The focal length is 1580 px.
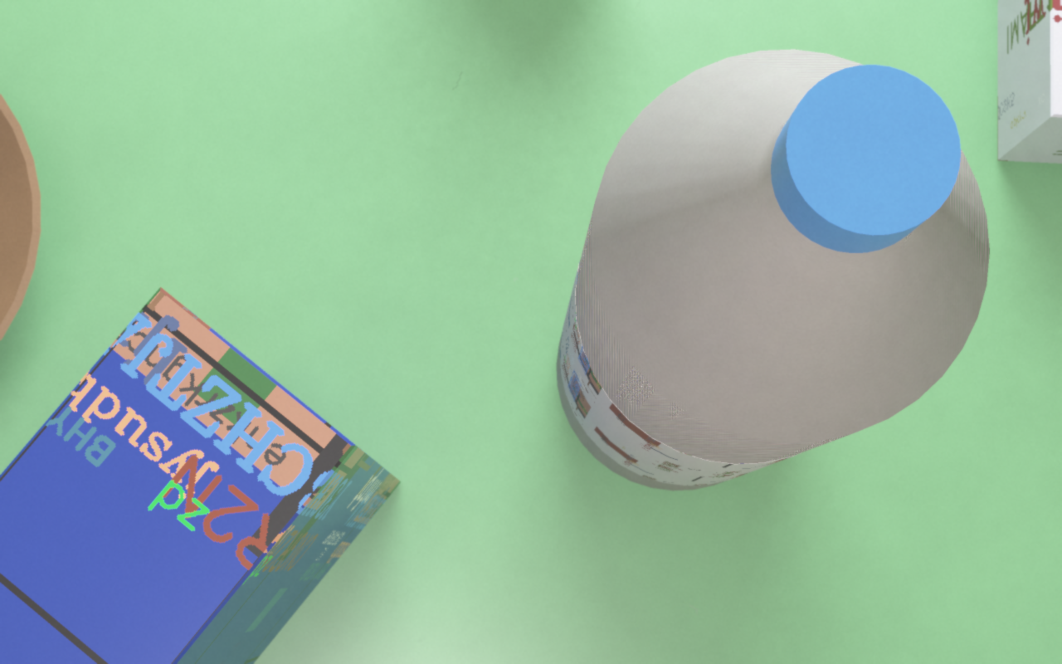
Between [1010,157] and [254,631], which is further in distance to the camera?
[1010,157]

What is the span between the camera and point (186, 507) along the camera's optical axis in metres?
0.390

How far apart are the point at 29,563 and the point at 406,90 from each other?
26.3 centimetres

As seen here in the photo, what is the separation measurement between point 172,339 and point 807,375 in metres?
0.164

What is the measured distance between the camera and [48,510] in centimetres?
38.9

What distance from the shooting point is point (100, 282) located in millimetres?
579

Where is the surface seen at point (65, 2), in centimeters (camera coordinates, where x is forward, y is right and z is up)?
(59.4, -17.5, 12.4)

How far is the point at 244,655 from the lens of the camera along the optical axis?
511 mm

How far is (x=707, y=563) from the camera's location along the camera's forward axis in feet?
1.863

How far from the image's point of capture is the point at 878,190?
26.9 centimetres

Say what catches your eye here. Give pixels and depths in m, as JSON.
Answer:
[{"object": "bottle", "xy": [769, 268], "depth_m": 0.300}]

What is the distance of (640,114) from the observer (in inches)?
13.79

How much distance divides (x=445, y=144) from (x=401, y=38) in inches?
1.75

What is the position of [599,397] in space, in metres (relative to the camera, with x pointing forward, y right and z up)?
(0.439, 0.019, -0.018)

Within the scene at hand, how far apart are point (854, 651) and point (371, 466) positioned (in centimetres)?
20.9

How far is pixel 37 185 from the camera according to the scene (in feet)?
1.839

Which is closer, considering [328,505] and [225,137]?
[328,505]

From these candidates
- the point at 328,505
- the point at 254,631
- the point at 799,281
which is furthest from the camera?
the point at 254,631
